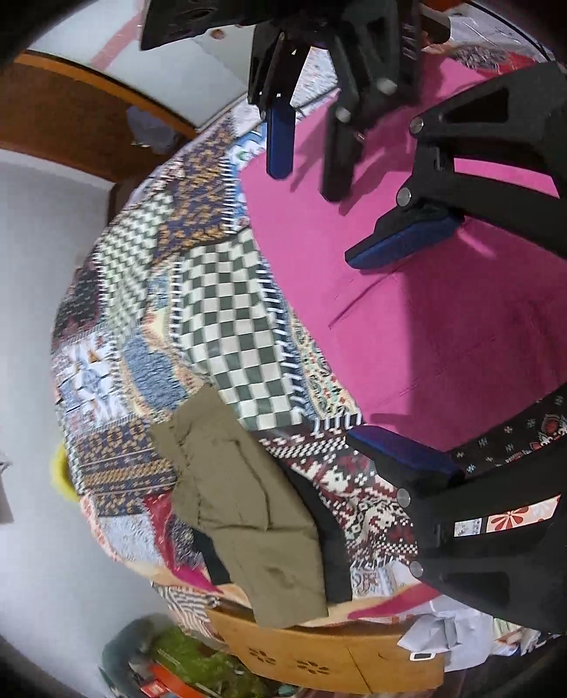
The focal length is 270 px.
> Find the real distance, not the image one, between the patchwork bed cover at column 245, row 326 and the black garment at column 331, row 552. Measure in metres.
Roughly 0.265 m in a straight line.
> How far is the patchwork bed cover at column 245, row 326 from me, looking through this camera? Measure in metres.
Around 0.232 m.
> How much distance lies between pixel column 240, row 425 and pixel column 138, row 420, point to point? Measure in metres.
Straight line: 0.276 m.
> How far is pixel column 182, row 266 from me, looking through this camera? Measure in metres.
Maybe 0.273 m.
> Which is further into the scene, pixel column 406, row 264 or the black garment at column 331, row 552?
It would be the black garment at column 331, row 552.
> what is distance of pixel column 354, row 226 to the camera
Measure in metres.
Around 0.145 m.
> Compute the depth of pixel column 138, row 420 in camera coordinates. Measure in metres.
Maybe 0.418 m.
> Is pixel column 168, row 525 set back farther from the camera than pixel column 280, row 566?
yes
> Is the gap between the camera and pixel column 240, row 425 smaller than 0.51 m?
yes
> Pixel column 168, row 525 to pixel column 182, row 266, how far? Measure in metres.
That's roughly 0.423 m.
